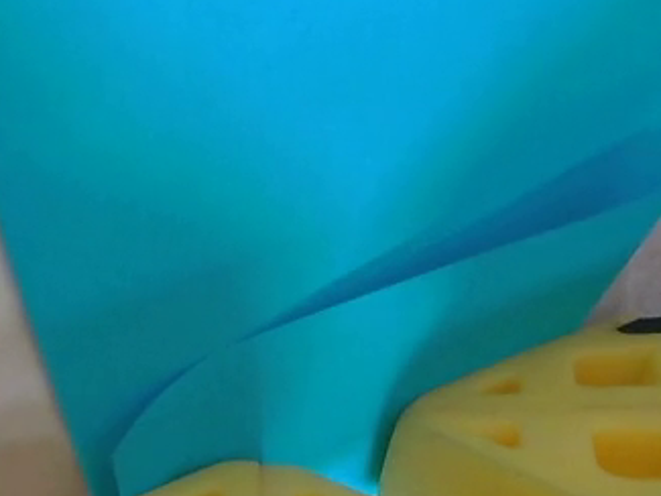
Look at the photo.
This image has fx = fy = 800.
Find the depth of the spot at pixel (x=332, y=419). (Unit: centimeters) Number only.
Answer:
9.8
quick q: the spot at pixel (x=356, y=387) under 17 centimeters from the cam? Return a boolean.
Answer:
true
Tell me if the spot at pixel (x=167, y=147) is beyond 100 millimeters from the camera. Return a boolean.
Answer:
false
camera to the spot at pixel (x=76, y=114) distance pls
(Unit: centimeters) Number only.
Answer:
6.7
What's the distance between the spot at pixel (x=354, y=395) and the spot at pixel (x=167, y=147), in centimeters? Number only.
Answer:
4.1
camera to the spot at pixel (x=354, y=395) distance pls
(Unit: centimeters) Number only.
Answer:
9.9
